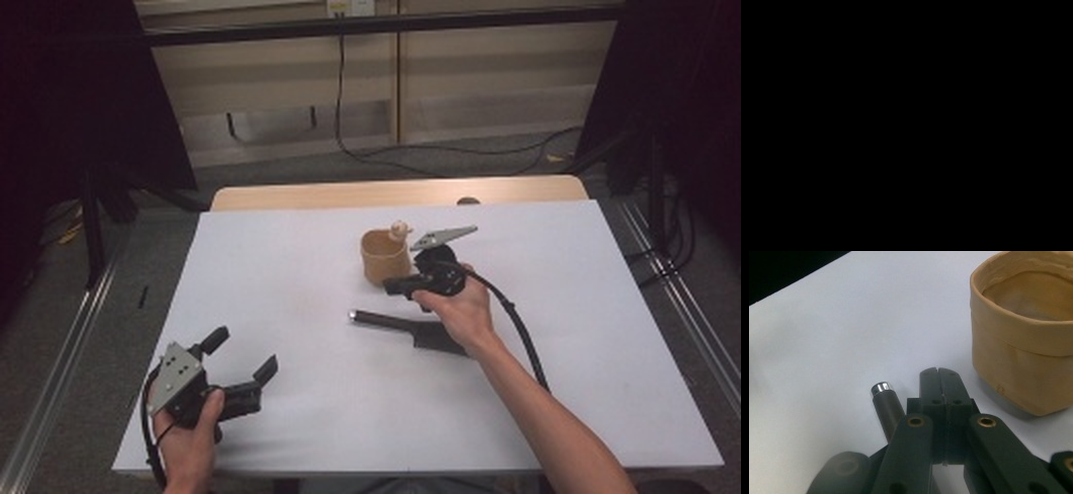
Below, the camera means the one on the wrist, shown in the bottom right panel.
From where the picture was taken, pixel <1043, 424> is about 5.6 in away.
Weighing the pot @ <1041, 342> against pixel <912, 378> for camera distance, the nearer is the pot @ <1041, 342>.
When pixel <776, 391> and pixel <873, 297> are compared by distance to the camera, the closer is pixel <776, 391>.
